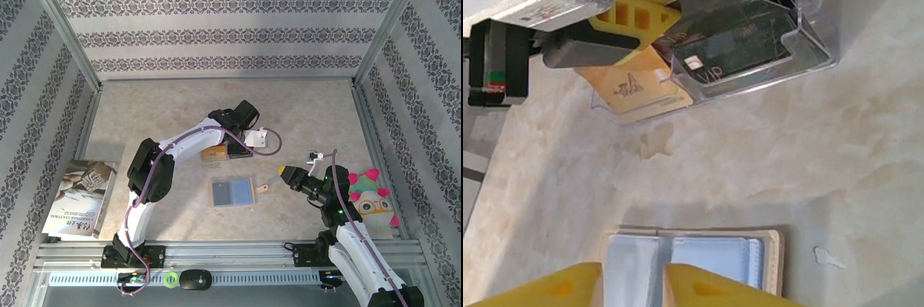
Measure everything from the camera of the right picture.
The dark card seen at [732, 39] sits 27 cm from the camera.
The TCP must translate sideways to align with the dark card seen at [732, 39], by 6 cm to the right.
